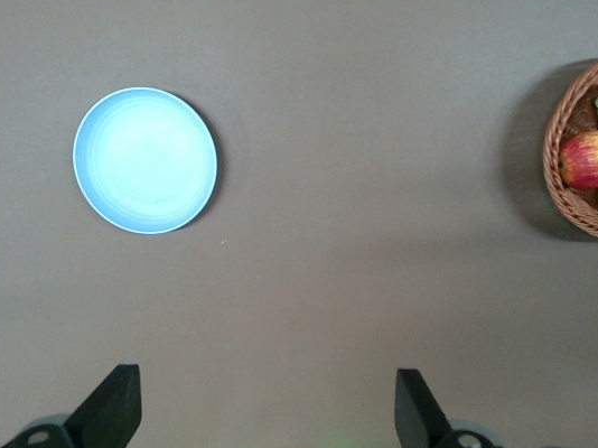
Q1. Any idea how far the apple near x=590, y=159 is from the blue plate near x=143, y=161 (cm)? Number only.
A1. 57.6

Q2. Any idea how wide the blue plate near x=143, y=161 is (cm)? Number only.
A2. 20.1

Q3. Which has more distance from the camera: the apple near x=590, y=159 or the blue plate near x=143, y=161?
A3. blue plate

